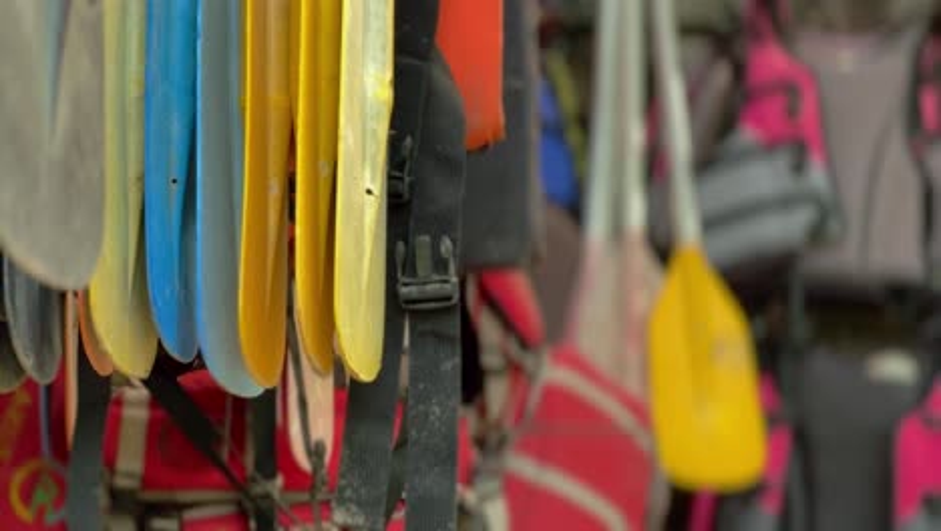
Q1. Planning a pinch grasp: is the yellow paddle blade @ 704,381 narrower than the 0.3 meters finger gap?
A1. Yes

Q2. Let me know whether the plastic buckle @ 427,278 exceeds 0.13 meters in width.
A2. No

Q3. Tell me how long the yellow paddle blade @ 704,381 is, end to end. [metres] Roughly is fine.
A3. 0.5

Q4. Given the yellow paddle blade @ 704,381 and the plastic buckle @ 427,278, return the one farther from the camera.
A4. yellow paddle blade

